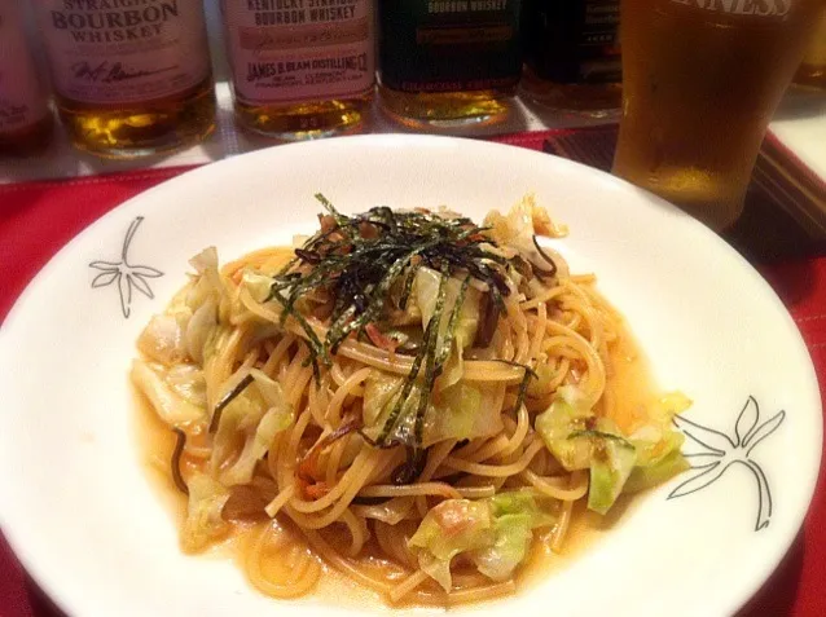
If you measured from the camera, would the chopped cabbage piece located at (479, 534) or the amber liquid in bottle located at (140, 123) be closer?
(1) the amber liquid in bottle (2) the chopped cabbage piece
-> (2) the chopped cabbage piece
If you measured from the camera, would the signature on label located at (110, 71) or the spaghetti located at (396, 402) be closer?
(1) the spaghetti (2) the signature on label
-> (1) the spaghetti
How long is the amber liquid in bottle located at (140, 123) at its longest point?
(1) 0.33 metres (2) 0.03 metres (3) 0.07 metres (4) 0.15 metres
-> (3) 0.07 metres
